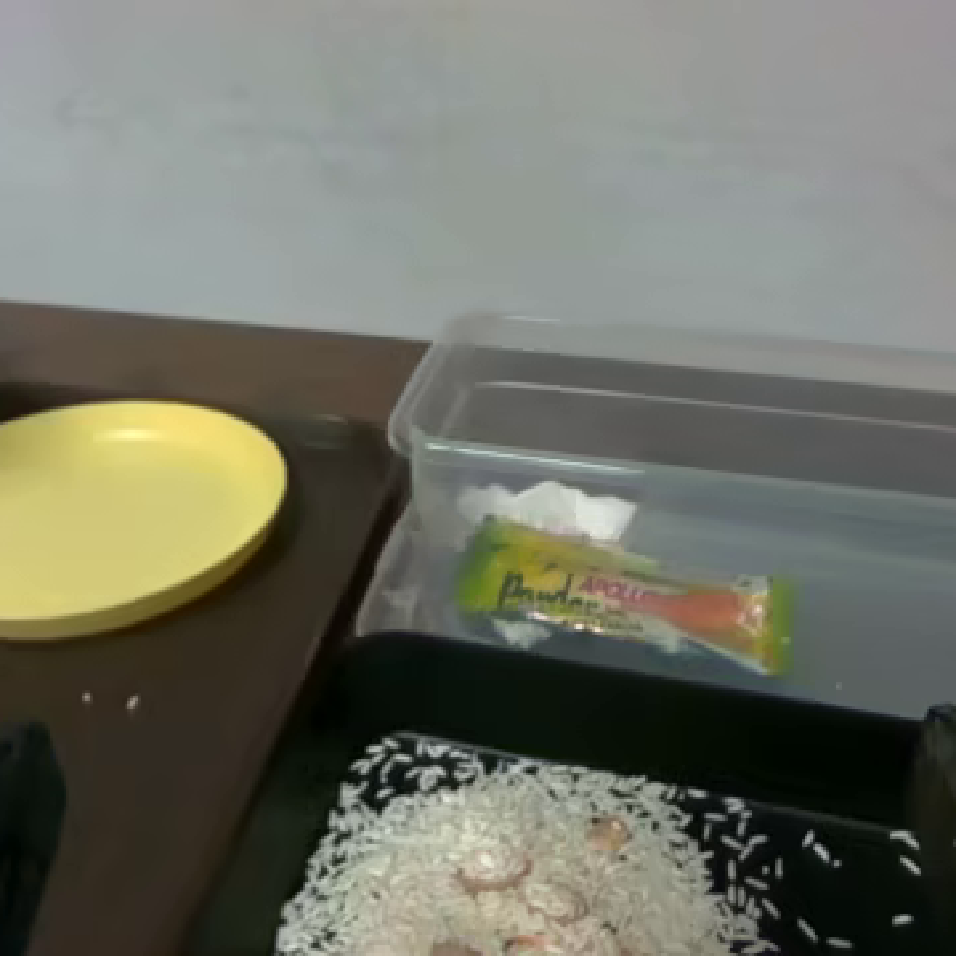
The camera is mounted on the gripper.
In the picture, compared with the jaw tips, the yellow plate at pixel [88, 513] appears higher.
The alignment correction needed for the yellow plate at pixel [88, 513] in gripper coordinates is 18.7 cm to the left and 12.1 cm down.
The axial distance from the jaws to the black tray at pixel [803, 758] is 14.3 cm.
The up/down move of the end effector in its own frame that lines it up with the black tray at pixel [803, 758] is 12.7 cm down.
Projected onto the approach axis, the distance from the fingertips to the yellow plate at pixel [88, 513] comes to 30.1 cm.
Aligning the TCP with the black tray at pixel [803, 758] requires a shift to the right.
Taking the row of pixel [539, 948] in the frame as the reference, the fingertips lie above it.
